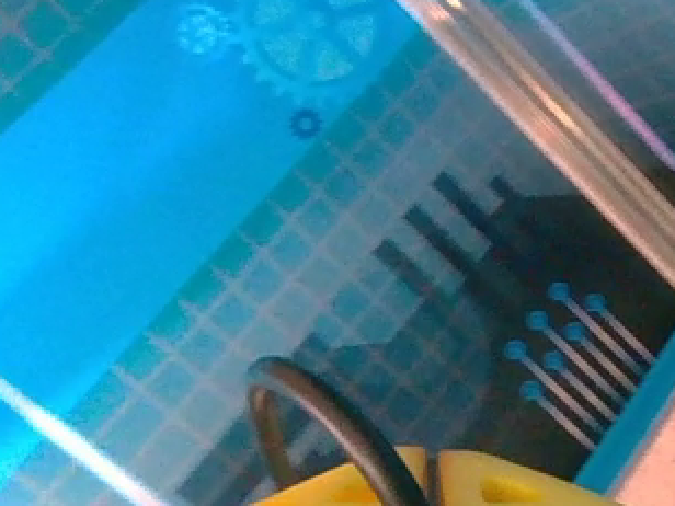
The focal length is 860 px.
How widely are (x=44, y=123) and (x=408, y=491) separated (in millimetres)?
698

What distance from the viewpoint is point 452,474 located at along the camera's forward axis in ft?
0.280

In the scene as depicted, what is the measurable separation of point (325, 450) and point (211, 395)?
0.113 meters

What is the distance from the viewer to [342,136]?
78.3 cm

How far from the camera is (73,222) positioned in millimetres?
724

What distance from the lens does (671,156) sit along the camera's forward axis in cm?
76.2

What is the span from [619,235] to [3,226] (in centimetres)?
57.2

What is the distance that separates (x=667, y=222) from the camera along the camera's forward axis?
0.841 metres

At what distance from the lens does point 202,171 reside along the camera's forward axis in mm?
752

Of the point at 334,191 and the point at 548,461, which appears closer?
the point at 334,191

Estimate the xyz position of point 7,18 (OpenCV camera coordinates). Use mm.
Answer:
(-266, -191, 710)

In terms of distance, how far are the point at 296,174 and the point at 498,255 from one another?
211mm

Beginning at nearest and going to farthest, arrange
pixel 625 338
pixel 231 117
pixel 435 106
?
pixel 231 117 < pixel 435 106 < pixel 625 338

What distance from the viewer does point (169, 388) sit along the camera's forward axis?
2.440 ft

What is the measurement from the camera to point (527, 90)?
809 mm

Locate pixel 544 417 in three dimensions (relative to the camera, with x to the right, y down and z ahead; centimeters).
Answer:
(20.3, 15.9, 83.6)

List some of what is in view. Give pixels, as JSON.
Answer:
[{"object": "black cable", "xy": [347, 437]}]

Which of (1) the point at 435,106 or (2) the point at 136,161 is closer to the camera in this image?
(2) the point at 136,161
